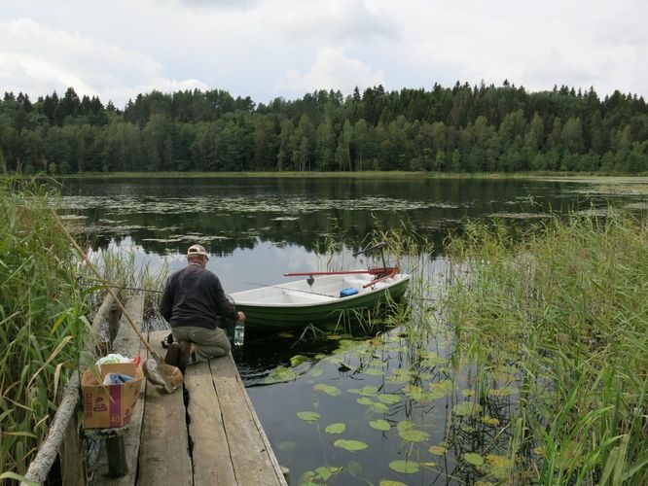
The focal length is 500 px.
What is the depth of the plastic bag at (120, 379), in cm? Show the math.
Opposite edges: (103, 380), (134, 378)
True size ≈ 21.3 cm
Size in pixels = sqrt((134 - 103)^2 + (380 - 378)^2) = 31 px
Distance = focal length * true size / size in pixels = 500 * 21.3 / 31 = 343.5 cm
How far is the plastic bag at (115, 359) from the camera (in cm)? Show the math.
Opposite edges: (95, 363), (131, 360)
True size ≈ 26.0 cm
Size in pixels = sqrt((131 - 95)^2 + (363 - 360)^2) = 36 px
Distance = focal length * true size / size in pixels = 500 * 26.0 / 36 = 361.1 cm
